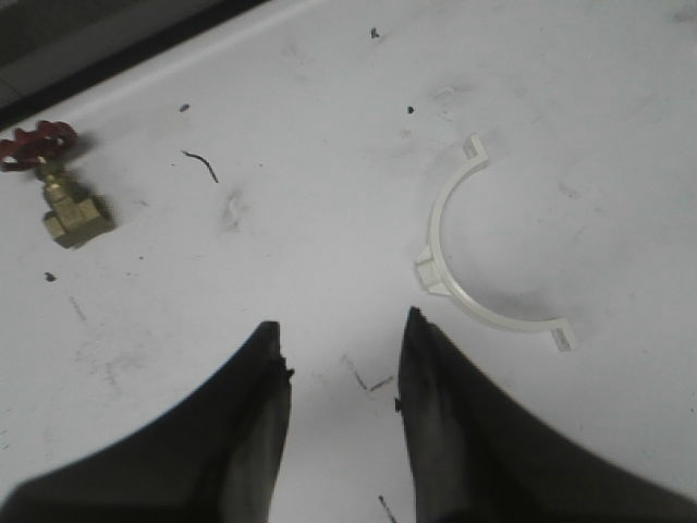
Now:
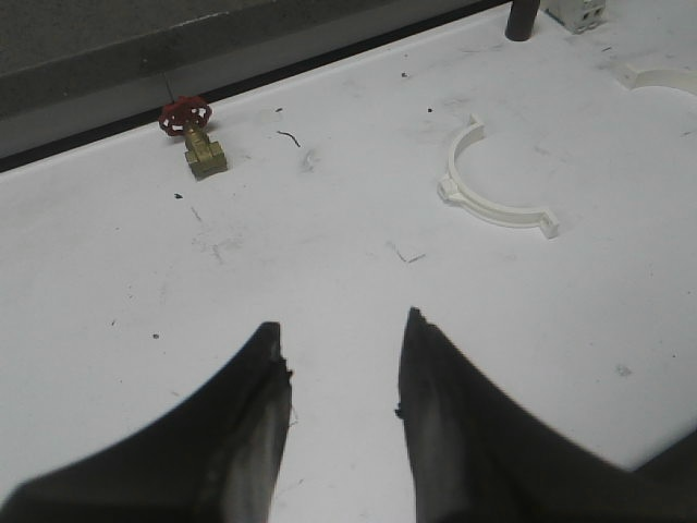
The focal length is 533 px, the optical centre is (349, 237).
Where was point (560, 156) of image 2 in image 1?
[593, 200]
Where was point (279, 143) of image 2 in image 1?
[187, 175]
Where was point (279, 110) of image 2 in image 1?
[185, 108]
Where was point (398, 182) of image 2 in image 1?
[359, 249]
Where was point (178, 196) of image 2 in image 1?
[50, 277]
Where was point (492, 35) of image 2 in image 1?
out of view
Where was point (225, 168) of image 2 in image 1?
[113, 225]
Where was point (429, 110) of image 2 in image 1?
[410, 110]
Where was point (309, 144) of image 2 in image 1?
[232, 177]
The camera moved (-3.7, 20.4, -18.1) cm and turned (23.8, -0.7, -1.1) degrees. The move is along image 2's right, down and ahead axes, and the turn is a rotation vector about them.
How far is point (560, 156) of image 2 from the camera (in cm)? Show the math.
Match in image 1: (593, 200)
Lens distortion: small
Without the rotation = (593, 200) rotated by (-23.8, 0.7, 1.1) degrees = (615, 435)
Shift in y = 435 - 156 = 279 px
Pixels from centre = 435 - 237 = 198 px
Depth = (focal length * move down - pixels from centre * move ahead) / shift = (533 * 20.4 - 198 * (-18.1)) / 279 = (10873.2 - (-3583.8)) / 279 = 14457 / 279 = 51.8 cm
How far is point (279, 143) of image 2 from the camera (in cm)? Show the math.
Match in image 1: (187, 175)
Lens distortion: small
Without the rotation = (187, 175) rotated by (-23.8, 0.7, 1.1) degrees = (187, 398)
Shift in y = 398 - 143 = 255 px
Pixels from centre = 398 - 237 = 161 px
Depth = (focal length * move down - pixels from centre * move ahead) / shift = (533 * 20.4 - 161 * (-18.1)) / 255 = (10873.2 - (-2914.1)) / 255 = 13787.3 / 255 = 54.1 cm
